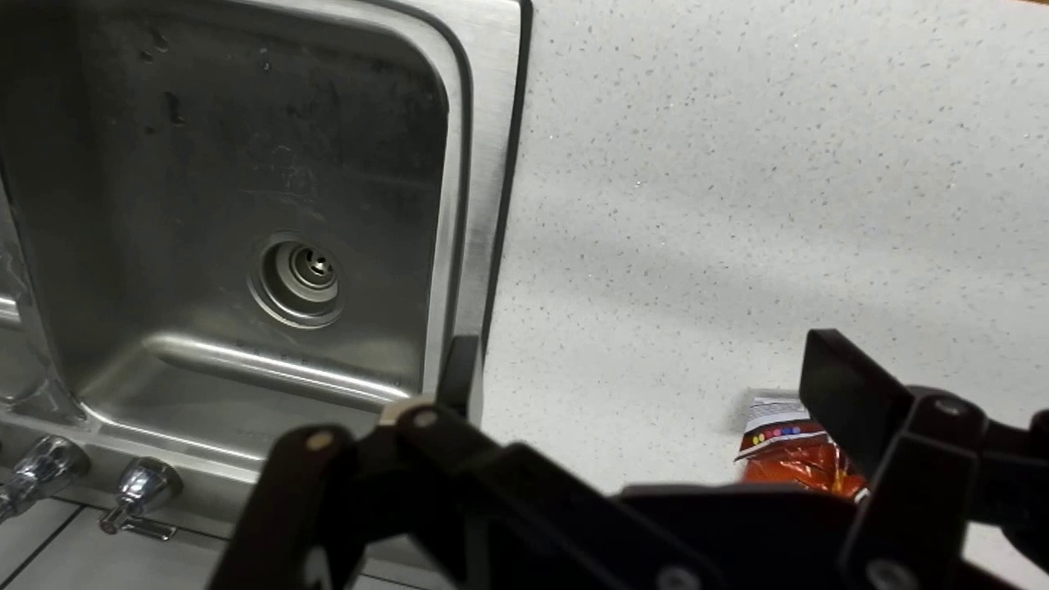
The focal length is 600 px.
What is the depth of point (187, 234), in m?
0.63
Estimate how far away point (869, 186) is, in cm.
38.2
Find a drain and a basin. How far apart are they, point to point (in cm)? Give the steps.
Drain: pixel (292, 279), depth ≈ 67.6 cm
Basin: pixel (256, 144), depth ≈ 57.0 cm
Difference across the image ≈ 12.8 cm
Depth difference = 67.6 − 57.0 = 10.6 cm
Straight-line distance = √(difference across the image² + depth difference²) = √(12.8² + 10.6²) = 16.6 cm
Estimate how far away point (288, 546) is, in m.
0.08
